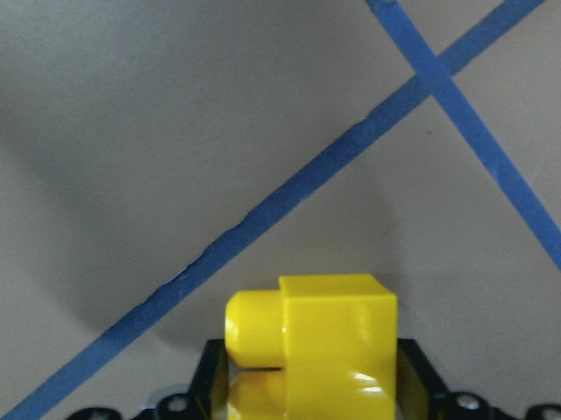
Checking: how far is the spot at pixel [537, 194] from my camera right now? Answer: 0.170 meters
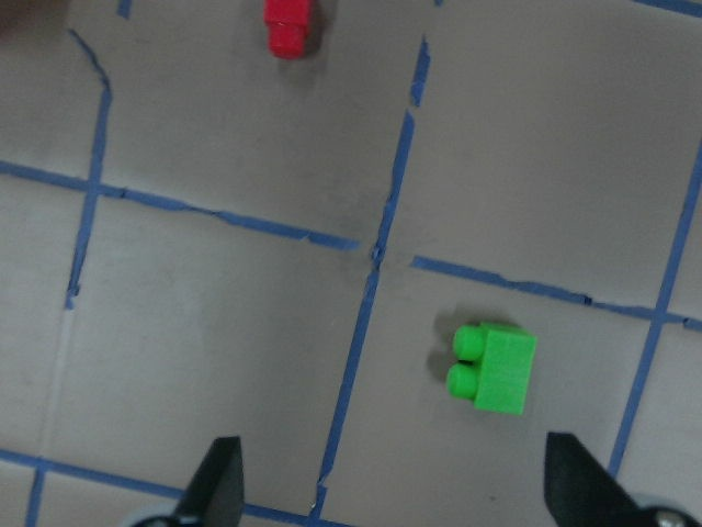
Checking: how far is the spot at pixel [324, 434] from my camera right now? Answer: 0.434 meters
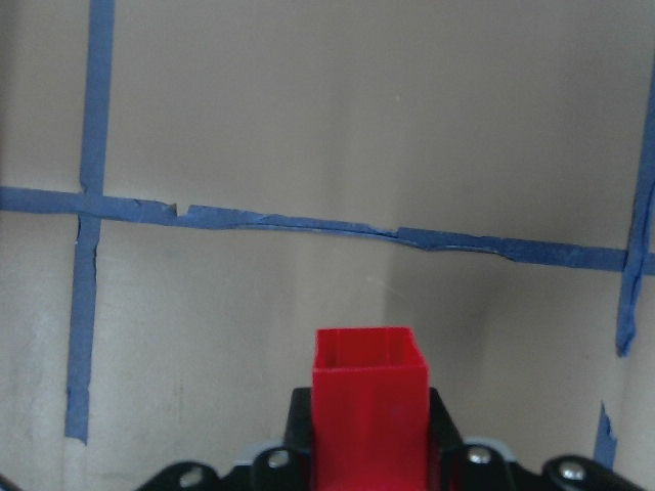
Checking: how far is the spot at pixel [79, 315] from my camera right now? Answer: 0.206 meters
